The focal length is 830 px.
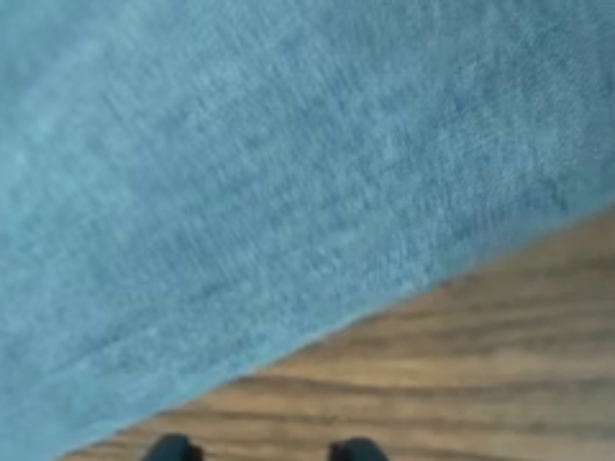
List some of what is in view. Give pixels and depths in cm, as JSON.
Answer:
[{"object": "denim", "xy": [344, 52], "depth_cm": 15.2}]

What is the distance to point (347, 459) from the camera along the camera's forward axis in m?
0.088

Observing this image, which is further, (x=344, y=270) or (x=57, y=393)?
(x=57, y=393)

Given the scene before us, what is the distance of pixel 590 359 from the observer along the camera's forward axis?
0.489ft

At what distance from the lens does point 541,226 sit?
14.5 centimetres

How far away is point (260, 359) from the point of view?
189mm

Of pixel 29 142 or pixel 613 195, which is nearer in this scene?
pixel 613 195

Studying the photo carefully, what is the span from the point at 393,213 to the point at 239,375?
6.0 centimetres

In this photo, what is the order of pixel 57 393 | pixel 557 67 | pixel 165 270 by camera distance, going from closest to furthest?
pixel 557 67
pixel 165 270
pixel 57 393

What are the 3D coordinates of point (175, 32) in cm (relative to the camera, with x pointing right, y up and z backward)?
(-2.8, 4.2, -17.1)

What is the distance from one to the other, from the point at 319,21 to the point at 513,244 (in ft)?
0.175

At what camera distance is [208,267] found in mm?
187

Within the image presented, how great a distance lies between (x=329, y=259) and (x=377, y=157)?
0.026 metres

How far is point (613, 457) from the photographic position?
15.3 cm

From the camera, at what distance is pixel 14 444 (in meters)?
0.253

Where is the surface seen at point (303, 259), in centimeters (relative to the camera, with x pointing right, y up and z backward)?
(-0.1, -0.6, -17.3)

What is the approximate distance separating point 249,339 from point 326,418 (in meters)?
0.024

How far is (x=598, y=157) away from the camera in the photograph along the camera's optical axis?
0.444ft
